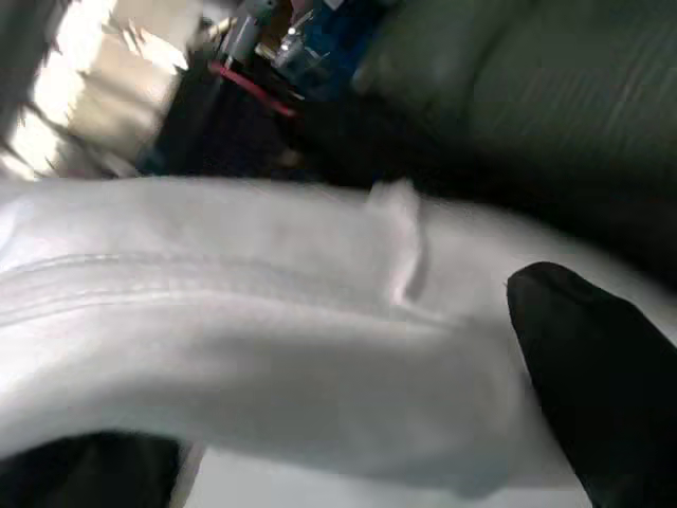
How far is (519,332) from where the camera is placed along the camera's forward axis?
0.270 ft

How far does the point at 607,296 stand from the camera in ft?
0.252

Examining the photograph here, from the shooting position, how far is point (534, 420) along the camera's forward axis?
0.260 ft

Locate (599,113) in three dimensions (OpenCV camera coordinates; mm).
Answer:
(321, -167, 517)

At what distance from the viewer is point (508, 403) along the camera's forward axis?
0.080 meters

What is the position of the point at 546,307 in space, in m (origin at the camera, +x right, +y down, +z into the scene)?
(0.040, 0.011, 0.080)

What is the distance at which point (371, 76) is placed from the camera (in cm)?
97.0

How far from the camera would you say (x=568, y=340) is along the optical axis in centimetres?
7.4

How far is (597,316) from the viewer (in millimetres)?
73

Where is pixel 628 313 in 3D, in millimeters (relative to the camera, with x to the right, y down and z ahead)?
(50, 11, 73)

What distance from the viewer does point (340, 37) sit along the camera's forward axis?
1081mm

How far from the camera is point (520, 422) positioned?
3.10 inches
